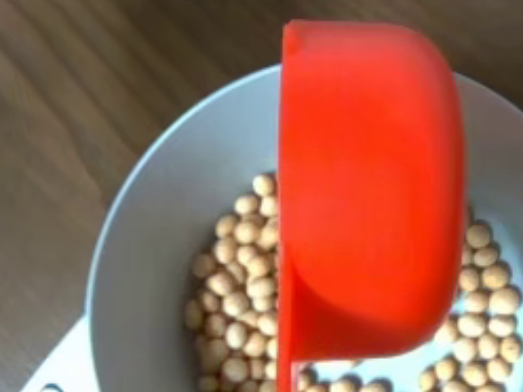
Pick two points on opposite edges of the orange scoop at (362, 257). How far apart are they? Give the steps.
True size ≈ 2.9 cm
Edge pixels: (279, 256), (458, 259)
Size in the image = √((458 − 279)² + (259 − 256)²) = 179 px
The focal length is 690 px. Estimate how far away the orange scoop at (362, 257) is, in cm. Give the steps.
Depth = focal length × true size ÷ size in the image = 690 × 2.9 ÷ 179 = 11.2 cm
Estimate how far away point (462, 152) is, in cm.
10.8
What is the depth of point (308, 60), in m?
0.108
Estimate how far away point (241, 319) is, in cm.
19.2
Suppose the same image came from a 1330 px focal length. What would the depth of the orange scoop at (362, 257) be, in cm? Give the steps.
Depth = focal length × true size ÷ size in the image = 1330 × 2.9 ÷ 179 = 21.5 cm
